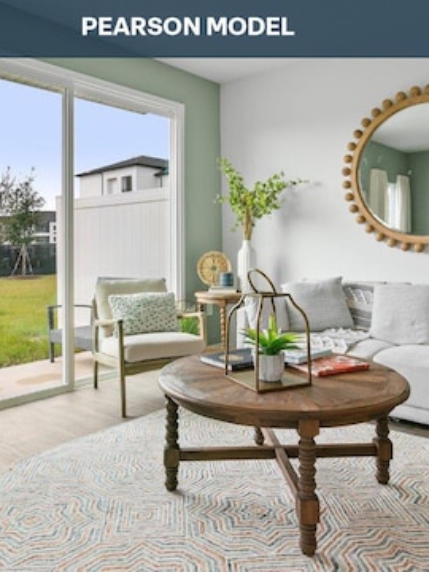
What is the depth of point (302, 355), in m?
2.435
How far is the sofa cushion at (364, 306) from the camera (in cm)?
396.1
